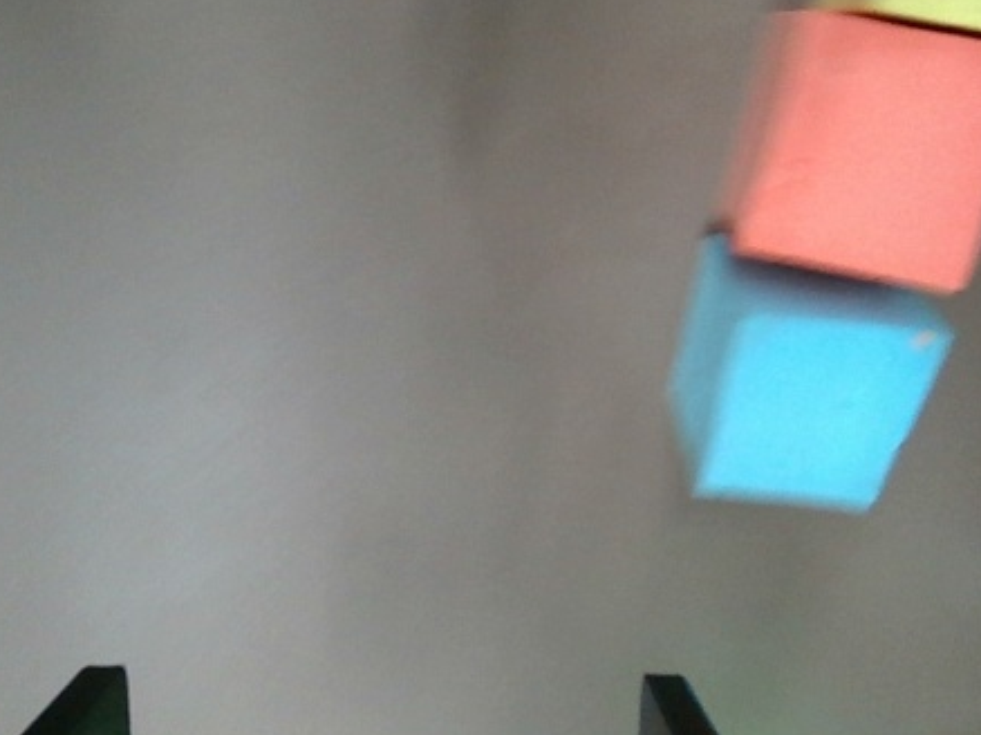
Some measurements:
- Work out how far left or right the light blue block seen at (805, 370) is from the claw. Answer in a sentence.
- It's 0.117 metres right.
- Work out how far left or right the orange block seen at (885, 124) is from the claw. Answer in a sentence.
- It's 0.124 metres right.
- How far forward of the tool tip is the light blue block seen at (805, 370), along the tool axis? Tell me briefly.
- 0.095 metres in the pointing direction.
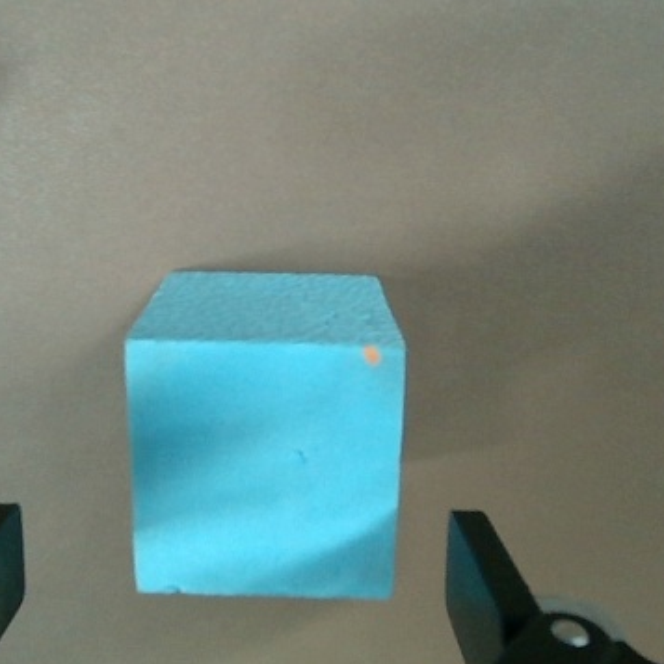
- Work out how far left or right the light blue block seen at (265, 378) is from the claw. Answer in a sentence.
- It's 0.007 metres right.
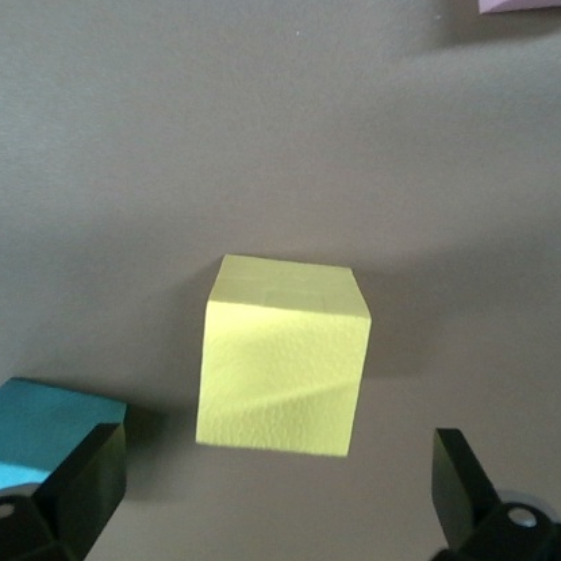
- Work out how far left or right the light blue block is from the claw. Answer in a sentence.
- It's 0.116 metres left.
